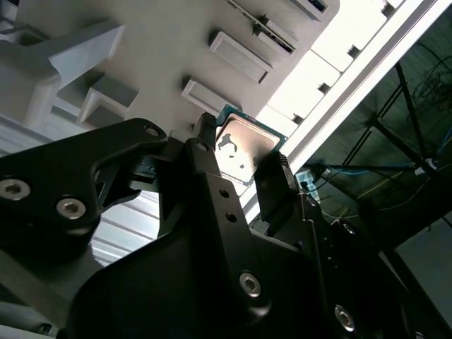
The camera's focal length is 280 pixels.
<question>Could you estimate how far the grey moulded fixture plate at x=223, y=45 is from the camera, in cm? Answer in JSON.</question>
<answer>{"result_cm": 23.4}</answer>
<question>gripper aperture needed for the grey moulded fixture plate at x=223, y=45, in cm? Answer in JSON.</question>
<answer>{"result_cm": 1.8}</answer>
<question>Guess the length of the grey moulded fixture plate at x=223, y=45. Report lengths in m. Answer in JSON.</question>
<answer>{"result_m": 0.054}</answer>
